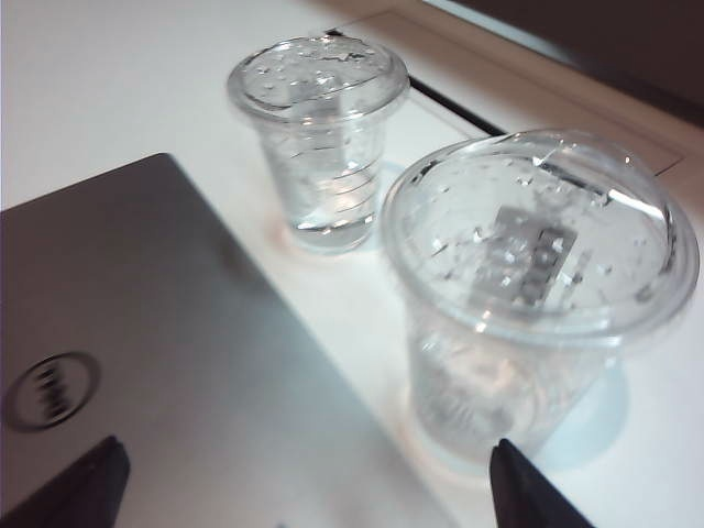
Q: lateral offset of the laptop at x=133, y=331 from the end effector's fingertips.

Left by 11.2 cm.

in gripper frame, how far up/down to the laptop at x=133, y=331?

Down by 8.7 cm.

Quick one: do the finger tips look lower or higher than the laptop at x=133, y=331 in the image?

Lower.

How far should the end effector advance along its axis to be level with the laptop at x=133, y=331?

14.1 cm.

